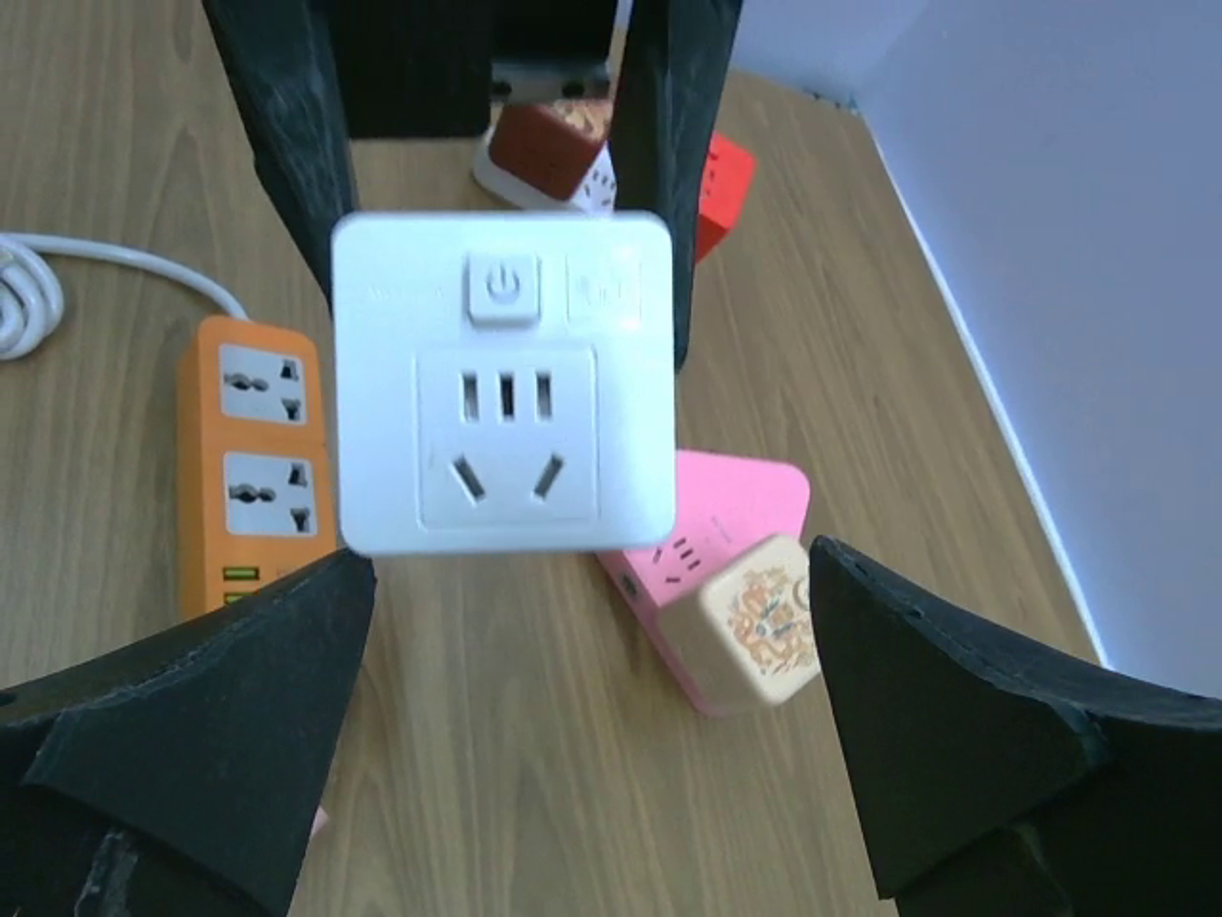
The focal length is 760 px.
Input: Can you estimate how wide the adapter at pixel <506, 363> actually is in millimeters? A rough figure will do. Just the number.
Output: 57
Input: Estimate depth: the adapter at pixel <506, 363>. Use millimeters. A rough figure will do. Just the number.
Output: 129
